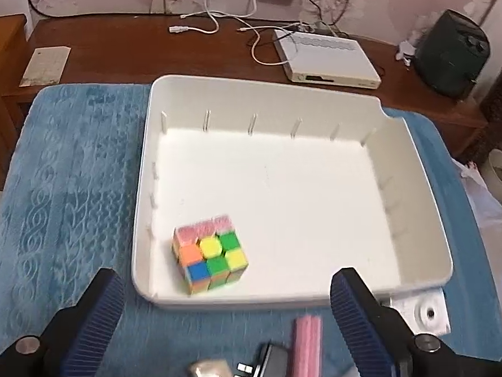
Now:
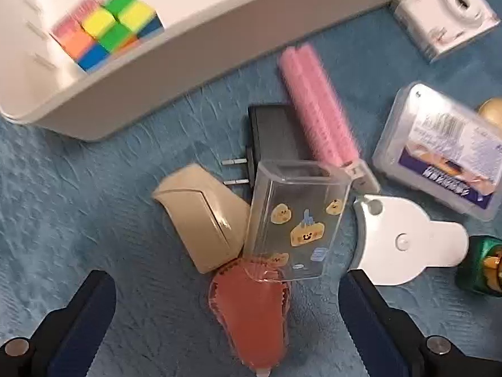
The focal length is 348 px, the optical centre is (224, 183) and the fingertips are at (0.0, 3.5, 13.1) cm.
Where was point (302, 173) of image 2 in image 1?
out of view
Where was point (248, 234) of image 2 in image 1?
out of view
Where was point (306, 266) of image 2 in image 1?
out of view
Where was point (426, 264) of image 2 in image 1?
out of view
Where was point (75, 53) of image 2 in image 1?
[187, 260]
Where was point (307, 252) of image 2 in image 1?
out of view
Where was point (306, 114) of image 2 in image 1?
[298, 358]
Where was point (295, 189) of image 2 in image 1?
out of view
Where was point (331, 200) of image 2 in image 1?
out of view
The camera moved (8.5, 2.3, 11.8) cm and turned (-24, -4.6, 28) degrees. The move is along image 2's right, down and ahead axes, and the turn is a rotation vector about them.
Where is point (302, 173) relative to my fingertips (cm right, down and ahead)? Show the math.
Same point in image 1: out of view, so can't triangulate
Estimated depth: about 18.1 cm
Right of the camera = (x - centre x) * depth / focal length = (302 - 224) * 18.1 / 348 = 4.1 cm
Down from the camera = (y - centre y) * depth / focal length = (173 - 183) * 18.1 / 348 = -0.5 cm
From the fingertips = (right, down, depth) - fingertips = (4.1, -0.5, 18.1) - (0.0, 3.5, 13.1) = (4.1, -4.0, 5.0) cm
Between the fingers? no
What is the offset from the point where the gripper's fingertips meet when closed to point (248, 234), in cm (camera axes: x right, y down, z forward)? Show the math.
Same point in image 1: out of view, so can't triangulate
Estimated depth: about 18.6 cm
Right of the camera = (x - centre x) * depth / focal length = (248 - 224) * 18.6 / 348 = 1.3 cm
Down from the camera = (y - centre y) * depth / focal length = (234 - 183) * 18.6 / 348 = 2.7 cm
From the fingertips = (right, down, depth) - fingertips = (1.3, 2.7, 18.6) - (0.0, 3.5, 13.1) = (1.3, -0.8, 5.5) cm
Between the fingers? no
